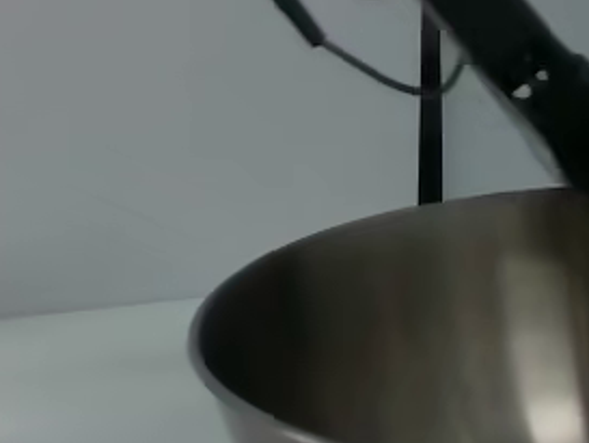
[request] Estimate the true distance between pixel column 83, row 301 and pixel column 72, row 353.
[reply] 125 millimeters
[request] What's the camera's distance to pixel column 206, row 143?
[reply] 894 millimeters
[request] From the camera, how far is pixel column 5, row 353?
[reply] 752 millimeters
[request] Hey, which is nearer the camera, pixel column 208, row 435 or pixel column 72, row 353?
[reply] pixel column 208, row 435
